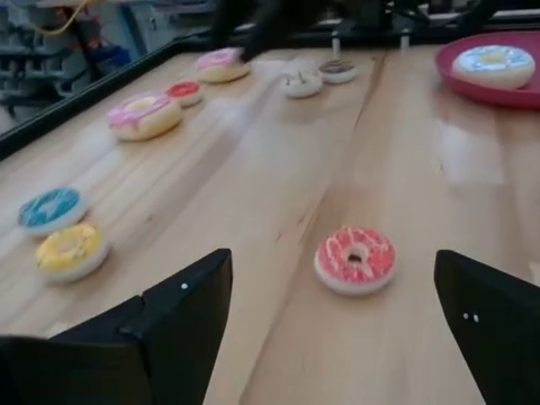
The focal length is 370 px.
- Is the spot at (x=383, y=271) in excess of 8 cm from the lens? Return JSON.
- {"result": true}
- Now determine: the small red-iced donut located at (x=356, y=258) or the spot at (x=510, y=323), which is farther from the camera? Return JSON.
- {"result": "small red-iced donut located at (x=356, y=258)"}
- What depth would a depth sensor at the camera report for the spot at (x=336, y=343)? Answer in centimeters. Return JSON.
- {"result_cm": 18.5}
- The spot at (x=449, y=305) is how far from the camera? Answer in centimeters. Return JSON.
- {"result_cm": 9.4}
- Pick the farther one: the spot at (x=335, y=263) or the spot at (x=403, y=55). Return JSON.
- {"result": "spot at (x=403, y=55)"}
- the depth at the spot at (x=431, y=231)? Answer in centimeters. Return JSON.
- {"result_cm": 23.5}
